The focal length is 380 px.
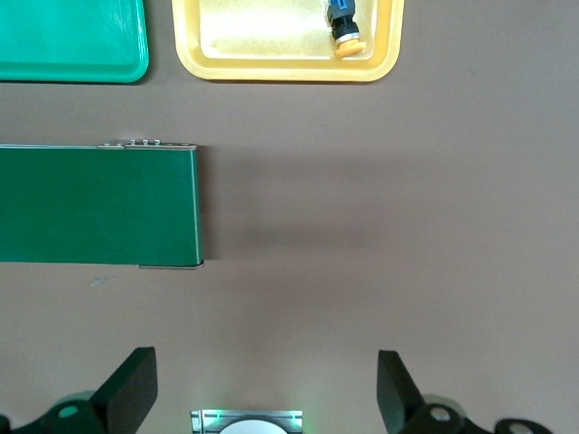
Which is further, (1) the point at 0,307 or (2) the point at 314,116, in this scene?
(1) the point at 0,307

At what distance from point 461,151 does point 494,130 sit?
0.163 feet

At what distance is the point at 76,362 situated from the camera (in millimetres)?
630

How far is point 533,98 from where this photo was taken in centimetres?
48.8

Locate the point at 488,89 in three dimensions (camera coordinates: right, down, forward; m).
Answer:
(0.259, -0.166, 0.484)

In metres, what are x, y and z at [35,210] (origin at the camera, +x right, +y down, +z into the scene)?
(-0.315, -0.008, 0.468)

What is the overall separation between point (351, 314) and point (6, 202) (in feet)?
1.632

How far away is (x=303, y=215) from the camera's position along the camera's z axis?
0.542 metres

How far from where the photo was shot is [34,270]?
0.574 meters

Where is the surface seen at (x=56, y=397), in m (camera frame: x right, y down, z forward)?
(-0.407, 0.317, 0.655)

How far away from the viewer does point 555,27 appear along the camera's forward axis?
0.461 metres

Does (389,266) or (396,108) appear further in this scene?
(389,266)

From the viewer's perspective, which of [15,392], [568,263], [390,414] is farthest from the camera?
[15,392]

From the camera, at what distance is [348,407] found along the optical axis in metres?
0.658

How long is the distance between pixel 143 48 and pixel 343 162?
11.29 inches

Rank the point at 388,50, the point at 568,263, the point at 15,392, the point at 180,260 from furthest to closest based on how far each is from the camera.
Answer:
1. the point at 15,392
2. the point at 568,263
3. the point at 180,260
4. the point at 388,50

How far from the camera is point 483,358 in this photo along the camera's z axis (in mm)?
621

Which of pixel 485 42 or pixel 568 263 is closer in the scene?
pixel 485 42

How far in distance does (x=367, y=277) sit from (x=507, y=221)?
220mm

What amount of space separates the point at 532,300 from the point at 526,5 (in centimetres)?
42.3

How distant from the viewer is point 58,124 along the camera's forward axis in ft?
1.650

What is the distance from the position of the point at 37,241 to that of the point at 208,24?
1.141ft

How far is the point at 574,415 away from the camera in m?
0.659
